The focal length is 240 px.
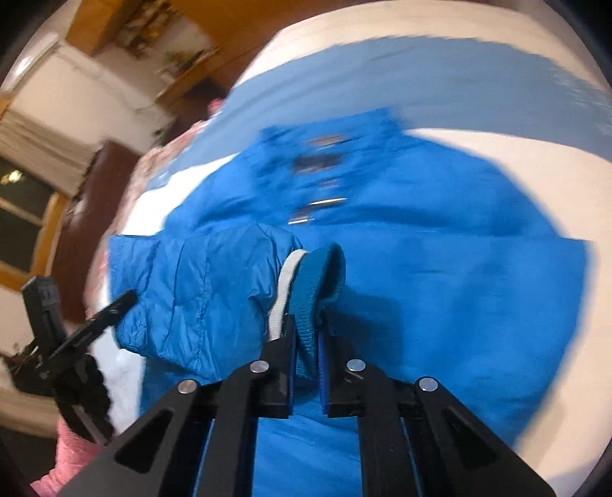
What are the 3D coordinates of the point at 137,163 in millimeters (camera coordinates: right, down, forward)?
(-1718, -994, 1782)

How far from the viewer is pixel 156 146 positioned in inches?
72.26

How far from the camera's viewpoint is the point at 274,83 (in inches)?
14.87

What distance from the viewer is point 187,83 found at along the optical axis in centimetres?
164.0

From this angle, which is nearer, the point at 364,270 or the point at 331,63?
the point at 364,270

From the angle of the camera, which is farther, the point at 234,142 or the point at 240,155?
the point at 234,142

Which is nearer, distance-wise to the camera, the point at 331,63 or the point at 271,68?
the point at 331,63

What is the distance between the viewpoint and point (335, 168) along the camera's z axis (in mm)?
226

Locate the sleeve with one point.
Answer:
(199, 291)

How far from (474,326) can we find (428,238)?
0.077 m

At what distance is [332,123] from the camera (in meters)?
0.250

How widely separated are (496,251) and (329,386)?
0.157 m

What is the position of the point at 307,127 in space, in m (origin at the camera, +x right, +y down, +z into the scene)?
(0.001, -0.170, 0.266)

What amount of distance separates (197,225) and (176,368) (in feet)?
0.645

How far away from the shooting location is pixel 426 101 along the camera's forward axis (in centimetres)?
21.0

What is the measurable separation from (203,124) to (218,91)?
0.940m

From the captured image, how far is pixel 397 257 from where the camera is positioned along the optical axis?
0.173 metres

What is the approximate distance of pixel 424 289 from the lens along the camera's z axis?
6.13 inches
